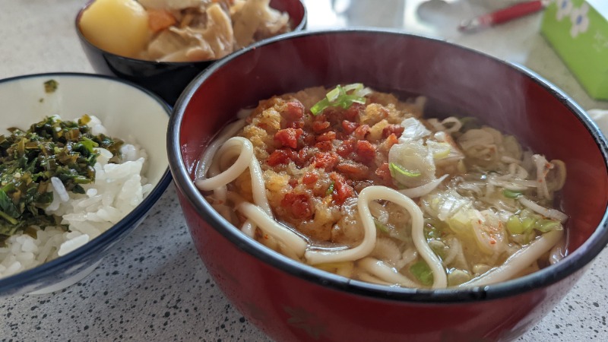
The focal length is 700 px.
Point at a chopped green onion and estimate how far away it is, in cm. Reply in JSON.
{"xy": [339, 98], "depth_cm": 27.3}
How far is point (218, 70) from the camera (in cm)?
25.1
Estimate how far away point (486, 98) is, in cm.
27.2
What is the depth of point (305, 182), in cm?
23.7
